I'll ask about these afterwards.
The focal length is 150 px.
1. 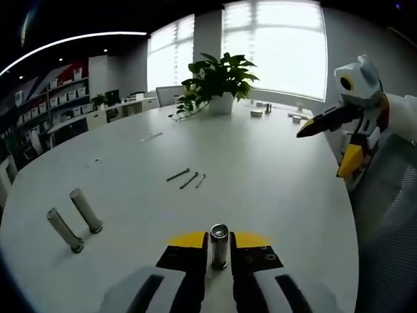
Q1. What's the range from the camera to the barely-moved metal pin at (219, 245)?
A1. Roughly 10.2 centimetres from the viewpoint.

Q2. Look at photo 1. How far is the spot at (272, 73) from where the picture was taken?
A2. Roughly 195.4 centimetres from the viewpoint.

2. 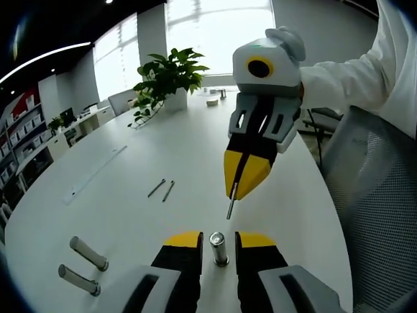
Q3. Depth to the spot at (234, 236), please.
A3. Maybe 17.9 centimetres.

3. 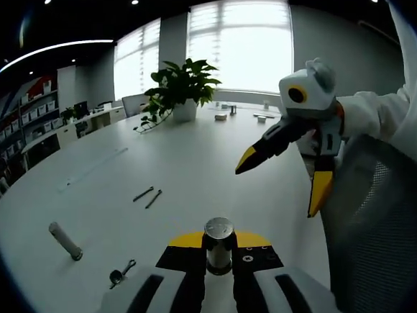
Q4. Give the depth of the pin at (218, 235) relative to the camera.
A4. Close to 8.9 centimetres.

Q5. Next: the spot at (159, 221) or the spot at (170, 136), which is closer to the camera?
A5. I'd say the spot at (159, 221).

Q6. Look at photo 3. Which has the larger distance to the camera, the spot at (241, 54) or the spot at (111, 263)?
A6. The spot at (241, 54), by depth.

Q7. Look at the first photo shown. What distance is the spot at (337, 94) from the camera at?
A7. Roughly 143.7 centimetres from the viewpoint.

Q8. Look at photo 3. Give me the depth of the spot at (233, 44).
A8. 190.6 centimetres from the camera.

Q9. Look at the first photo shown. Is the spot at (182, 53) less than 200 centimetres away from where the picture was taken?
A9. nope

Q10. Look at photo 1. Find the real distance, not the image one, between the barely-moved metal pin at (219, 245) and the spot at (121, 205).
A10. Approximately 18.0 centimetres.

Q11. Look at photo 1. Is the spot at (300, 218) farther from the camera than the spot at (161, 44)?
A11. nope

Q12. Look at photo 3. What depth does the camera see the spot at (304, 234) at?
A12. Roughly 17.0 centimetres from the viewpoint.

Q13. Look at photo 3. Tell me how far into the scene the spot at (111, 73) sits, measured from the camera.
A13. Around 312.6 centimetres.

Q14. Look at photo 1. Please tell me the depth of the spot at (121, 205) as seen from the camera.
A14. It's roughly 20.5 centimetres from the lens.

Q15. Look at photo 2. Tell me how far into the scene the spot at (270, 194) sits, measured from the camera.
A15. Its depth is about 23.4 centimetres.

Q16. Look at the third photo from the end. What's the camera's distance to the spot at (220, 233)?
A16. Approximately 10.2 centimetres.

